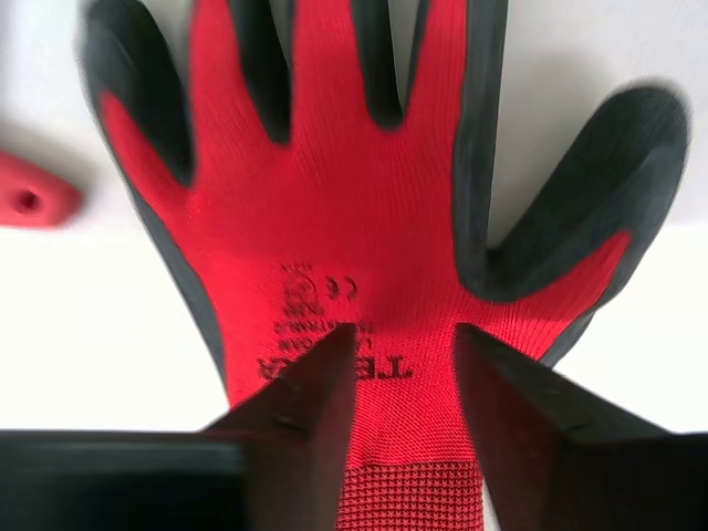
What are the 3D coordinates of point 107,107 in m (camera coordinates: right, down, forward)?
(-0.063, -0.039, 0.105)

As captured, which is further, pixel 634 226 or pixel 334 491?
pixel 634 226

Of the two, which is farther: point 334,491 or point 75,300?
point 75,300

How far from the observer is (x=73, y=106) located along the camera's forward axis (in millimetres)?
135

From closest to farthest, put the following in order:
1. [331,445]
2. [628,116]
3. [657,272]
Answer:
[331,445]
[628,116]
[657,272]

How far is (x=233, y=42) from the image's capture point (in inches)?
4.08

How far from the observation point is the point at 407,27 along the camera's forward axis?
0.12 meters

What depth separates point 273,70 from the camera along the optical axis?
0.11m

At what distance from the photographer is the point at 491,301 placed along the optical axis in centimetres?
11.4

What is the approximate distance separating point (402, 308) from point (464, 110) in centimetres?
5.2

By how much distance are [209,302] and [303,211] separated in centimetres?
3.7

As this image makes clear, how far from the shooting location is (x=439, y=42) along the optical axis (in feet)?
0.32

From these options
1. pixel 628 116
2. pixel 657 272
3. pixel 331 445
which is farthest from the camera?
pixel 657 272

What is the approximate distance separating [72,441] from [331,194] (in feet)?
0.28

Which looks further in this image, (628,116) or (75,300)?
(75,300)

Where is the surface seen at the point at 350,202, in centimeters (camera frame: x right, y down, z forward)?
(-0.4, -1.6, 11.2)

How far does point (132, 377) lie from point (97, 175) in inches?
2.76

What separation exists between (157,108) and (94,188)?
4.9 cm

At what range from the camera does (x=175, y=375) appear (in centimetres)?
15.0

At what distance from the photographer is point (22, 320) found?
0.487ft

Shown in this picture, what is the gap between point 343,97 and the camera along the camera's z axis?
106mm

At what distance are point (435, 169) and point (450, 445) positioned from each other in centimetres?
7.6

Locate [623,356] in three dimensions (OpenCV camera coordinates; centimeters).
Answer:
(9.0, 3.1, 14.8)
